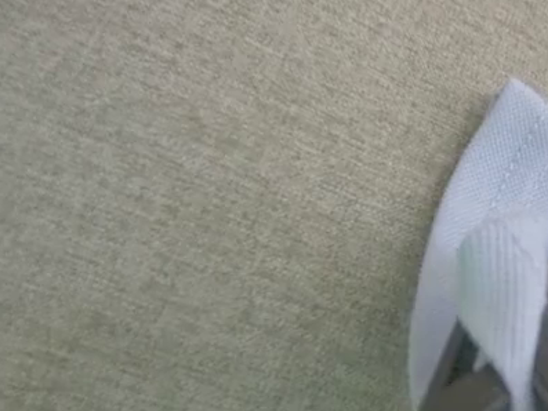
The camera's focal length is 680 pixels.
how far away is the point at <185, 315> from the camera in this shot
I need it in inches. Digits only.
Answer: 5.4
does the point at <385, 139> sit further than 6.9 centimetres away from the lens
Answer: yes
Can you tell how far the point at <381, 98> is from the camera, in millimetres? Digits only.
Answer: 153
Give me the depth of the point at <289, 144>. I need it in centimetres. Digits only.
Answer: 14.7
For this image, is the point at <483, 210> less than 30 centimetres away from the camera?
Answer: yes
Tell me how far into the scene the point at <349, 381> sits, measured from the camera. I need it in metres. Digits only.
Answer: 0.138
